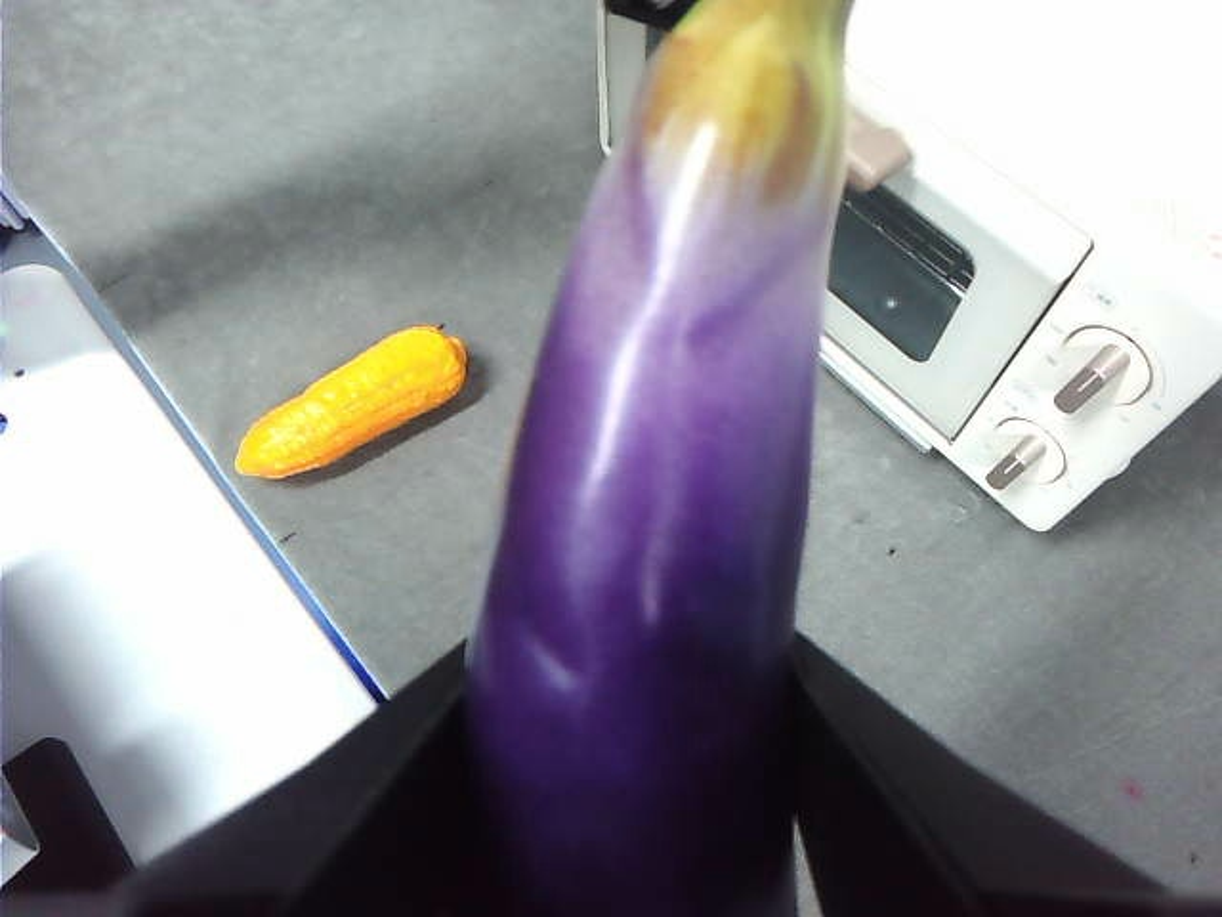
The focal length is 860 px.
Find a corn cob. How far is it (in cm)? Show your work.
Pixel: (354, 404)
Opposite edges: (235, 465), (465, 345)
Apparent span = √((465 − 235)² + (465 − 345)²) = 259 px
Real span ≈ 14.1 cm
Depth = focal length × real span / apparent span = 860 × 14.1 / 259 = 46.8 cm
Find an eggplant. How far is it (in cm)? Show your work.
Pixel: (657, 516)
Opposite edges: (516, 445), (811, 466)
Apparent span = √((811 − 516)² + (466 − 445)²) = 296 px
Real span ≈ 3.0 cm
Depth = focal length × real span / apparent span = 860 × 3.0 / 296 = 8.7 cm
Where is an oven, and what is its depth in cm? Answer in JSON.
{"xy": [993, 287], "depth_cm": 37.7}
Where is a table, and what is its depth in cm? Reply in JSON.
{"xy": [325, 172], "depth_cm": 59.5}
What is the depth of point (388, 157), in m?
0.603
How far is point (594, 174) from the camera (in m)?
0.600
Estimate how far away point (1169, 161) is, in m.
0.334
